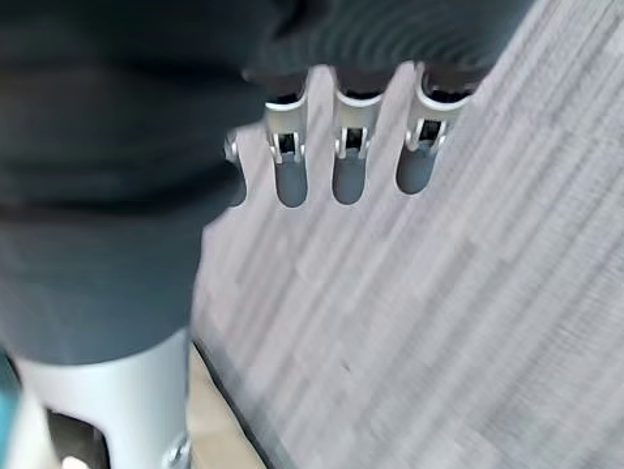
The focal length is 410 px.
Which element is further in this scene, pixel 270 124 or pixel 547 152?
pixel 547 152

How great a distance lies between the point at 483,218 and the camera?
0.720 meters

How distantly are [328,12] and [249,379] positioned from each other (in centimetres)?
99.7

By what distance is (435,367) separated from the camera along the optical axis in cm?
70.0

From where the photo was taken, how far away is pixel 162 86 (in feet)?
0.156

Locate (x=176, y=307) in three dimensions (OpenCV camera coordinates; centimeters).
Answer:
(-2.2, 1.2, 6.4)

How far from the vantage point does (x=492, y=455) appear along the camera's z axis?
60.6 cm

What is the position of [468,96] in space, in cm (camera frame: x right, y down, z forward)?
(4.7, -4.1, 13.7)

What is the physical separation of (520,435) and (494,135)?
47.3 centimetres

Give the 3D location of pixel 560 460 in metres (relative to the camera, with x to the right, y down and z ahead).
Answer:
(0.329, 0.301, 0.555)

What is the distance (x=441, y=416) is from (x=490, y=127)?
0.487 m

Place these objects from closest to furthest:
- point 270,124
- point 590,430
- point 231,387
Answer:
1. point 270,124
2. point 590,430
3. point 231,387

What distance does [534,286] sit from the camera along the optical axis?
645 millimetres

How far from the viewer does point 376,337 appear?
30.91 inches

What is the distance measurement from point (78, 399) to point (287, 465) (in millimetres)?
902

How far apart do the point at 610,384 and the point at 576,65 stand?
46.4cm

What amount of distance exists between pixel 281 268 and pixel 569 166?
592 mm

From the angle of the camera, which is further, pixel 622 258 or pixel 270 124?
pixel 622 258

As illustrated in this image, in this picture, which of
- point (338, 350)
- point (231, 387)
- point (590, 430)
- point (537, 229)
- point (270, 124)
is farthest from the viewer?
point (231, 387)

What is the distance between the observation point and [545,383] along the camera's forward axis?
0.599 meters

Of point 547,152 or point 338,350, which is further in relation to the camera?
point 338,350

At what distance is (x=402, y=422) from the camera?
708 millimetres

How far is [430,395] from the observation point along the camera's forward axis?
0.692 m
